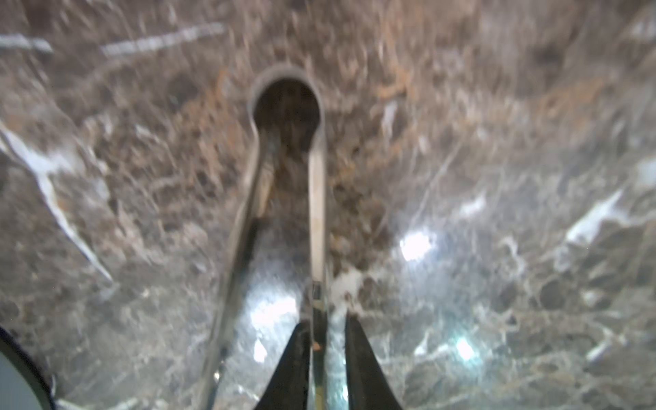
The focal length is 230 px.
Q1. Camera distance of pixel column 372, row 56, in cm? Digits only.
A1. 6.8

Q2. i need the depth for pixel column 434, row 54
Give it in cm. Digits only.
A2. 6.7

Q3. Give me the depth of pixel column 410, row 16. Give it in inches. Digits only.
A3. 2.5

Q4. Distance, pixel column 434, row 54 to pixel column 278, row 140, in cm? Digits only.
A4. 5.3

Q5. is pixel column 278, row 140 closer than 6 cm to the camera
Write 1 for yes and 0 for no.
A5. 0

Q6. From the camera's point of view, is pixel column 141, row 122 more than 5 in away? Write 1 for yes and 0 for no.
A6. 0

